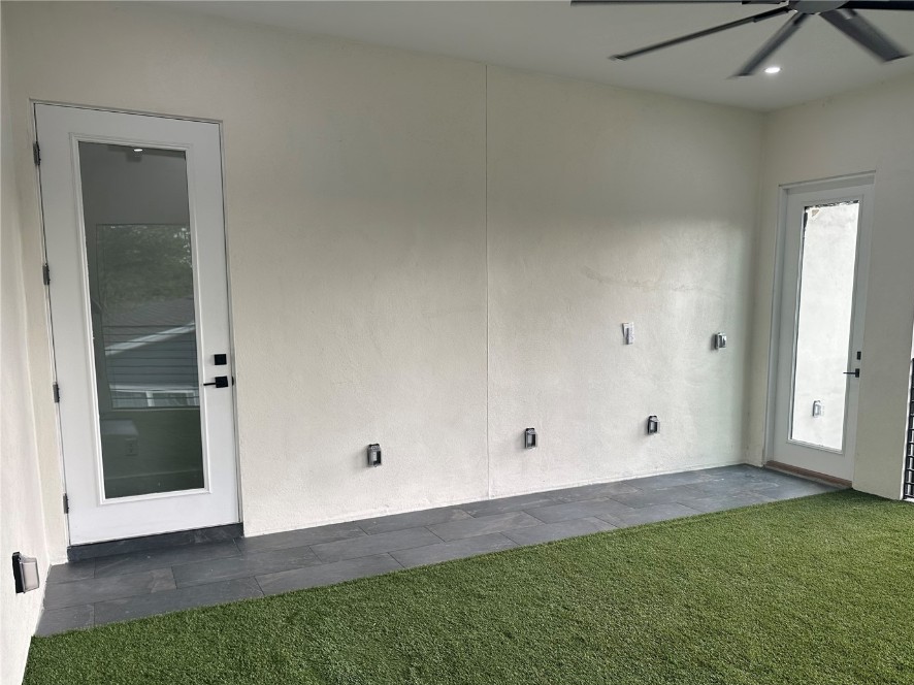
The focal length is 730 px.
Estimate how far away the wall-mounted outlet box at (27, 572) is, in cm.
288.6
